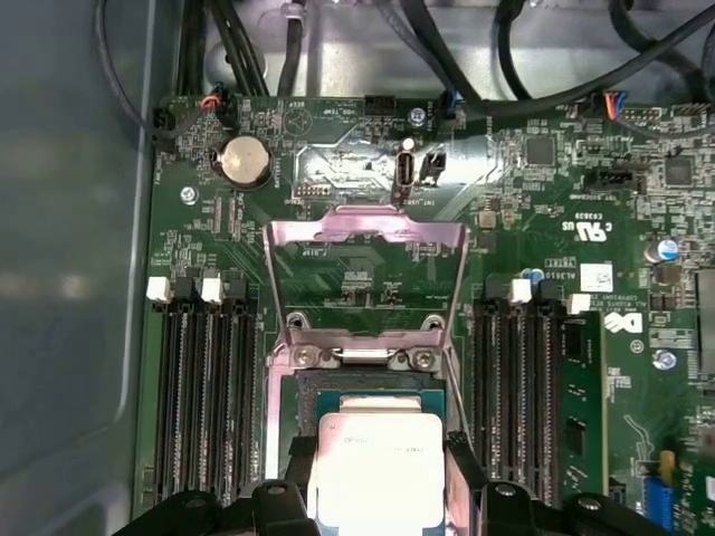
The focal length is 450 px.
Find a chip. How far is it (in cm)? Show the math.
Pixel: (540, 145)
Edge pixels: (526, 150), (554, 150)
Apparent size = 554 - 526 = 28 px
True size: about 1.2 cm
Distance = focal length * true size / apparent size = 450 * 1.2 / 28 = 19.3 cm
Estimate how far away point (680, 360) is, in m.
0.18
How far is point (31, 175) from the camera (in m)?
0.12
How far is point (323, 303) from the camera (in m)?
0.18
